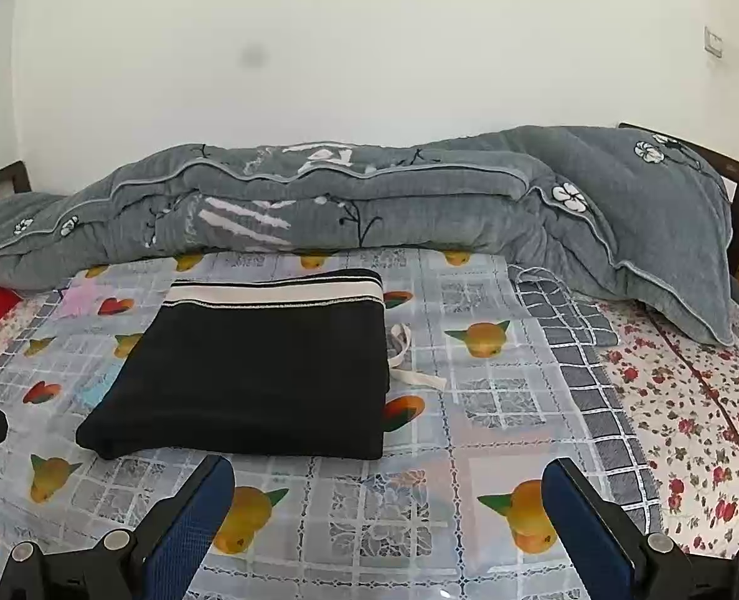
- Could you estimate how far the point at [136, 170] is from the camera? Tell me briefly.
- The point at [136, 170] lies at roughly 69.2 cm from the camera.
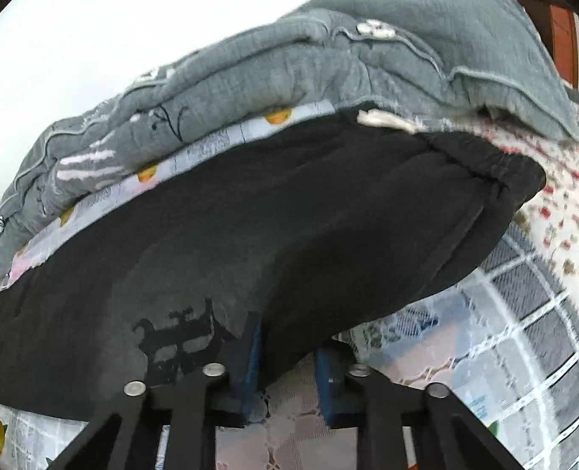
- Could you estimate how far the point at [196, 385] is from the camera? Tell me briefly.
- The point at [196, 385] lies at roughly 6.8 cm from the camera.
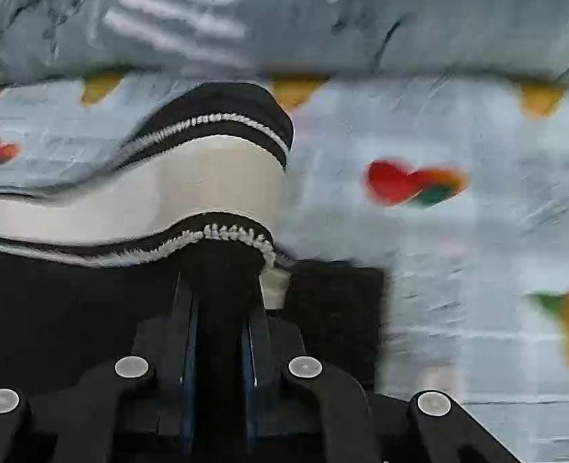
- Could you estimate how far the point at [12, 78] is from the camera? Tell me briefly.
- The point at [12, 78] lies at roughly 53.3 cm from the camera.
